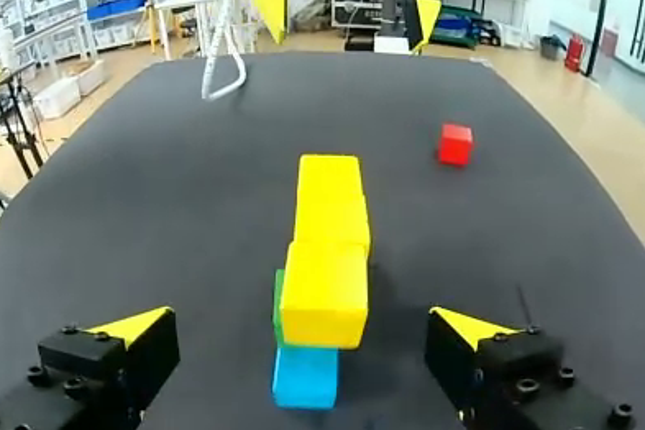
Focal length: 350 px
Is it wrong to say the yellow cube at (324, 311) isn't to the right of the red cube at (455, 146)?
Answer: no
If depth is the z coordinate along the optical axis, pointing away from the lens, is the depth of the yellow cube at (324, 311) higher than that of the red cube at (455, 146)?
Answer: no
Would denying that the red cube at (455, 146) is to the right of the yellow cube at (324, 311) be a mistake?
Answer: yes
If you rotated this photo by 180 degrees, would the red cube at (455, 146) be the higher of the two, compared with the yellow cube at (324, 311)?
Answer: no
